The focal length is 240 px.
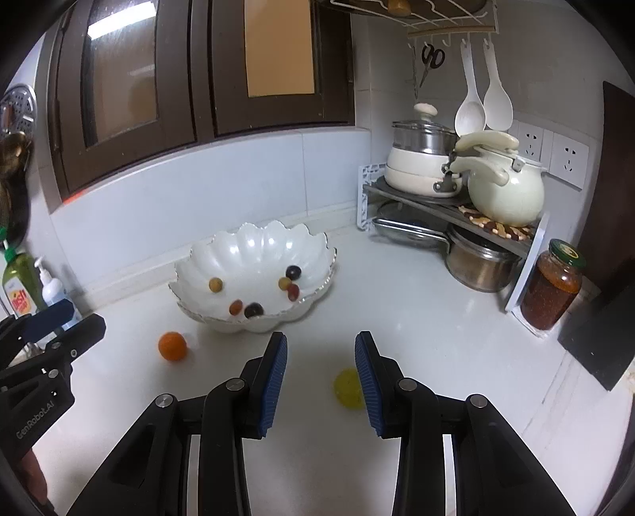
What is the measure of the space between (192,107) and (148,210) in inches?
9.33

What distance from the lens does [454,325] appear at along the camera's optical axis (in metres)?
0.340

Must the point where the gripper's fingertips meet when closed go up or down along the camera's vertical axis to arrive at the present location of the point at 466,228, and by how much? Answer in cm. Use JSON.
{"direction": "up", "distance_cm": 11.0}

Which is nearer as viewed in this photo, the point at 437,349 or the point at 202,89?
the point at 437,349

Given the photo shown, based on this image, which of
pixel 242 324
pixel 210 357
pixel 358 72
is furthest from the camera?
pixel 358 72

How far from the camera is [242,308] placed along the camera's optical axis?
38.0 centimetres

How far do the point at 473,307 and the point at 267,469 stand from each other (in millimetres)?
394

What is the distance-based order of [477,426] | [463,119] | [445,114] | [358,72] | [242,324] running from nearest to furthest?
1. [477,426]
2. [242,324]
3. [463,119]
4. [445,114]
5. [358,72]

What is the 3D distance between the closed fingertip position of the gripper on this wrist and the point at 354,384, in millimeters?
136

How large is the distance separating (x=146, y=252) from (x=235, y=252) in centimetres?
20.4

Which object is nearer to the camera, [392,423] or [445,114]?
[392,423]

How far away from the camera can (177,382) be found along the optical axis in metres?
0.272

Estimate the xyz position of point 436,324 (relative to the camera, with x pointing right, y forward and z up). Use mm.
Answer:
(179, 344, -79)

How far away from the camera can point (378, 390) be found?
0.254 feet

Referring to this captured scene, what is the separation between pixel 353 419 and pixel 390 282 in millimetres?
264

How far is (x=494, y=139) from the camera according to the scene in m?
0.273

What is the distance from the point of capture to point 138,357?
0.983ft

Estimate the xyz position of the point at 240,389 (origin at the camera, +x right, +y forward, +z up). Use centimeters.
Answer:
(-2.7, 7.4, -3.9)

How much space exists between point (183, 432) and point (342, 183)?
58.8 cm

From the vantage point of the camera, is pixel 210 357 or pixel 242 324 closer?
pixel 242 324

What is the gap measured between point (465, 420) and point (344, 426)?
0.212 metres

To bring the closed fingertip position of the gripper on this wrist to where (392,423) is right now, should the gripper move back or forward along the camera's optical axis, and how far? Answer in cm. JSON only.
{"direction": "back", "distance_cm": 6.5}

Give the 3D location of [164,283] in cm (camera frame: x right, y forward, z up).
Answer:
(-34.2, 45.7, -2.2)

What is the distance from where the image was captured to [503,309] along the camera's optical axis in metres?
0.354

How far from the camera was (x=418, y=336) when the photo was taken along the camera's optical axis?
329 millimetres

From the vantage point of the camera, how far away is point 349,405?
23.6 centimetres

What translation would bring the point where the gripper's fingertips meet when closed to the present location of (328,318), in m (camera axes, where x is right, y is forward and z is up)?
(0.011, 0.242, -0.032)
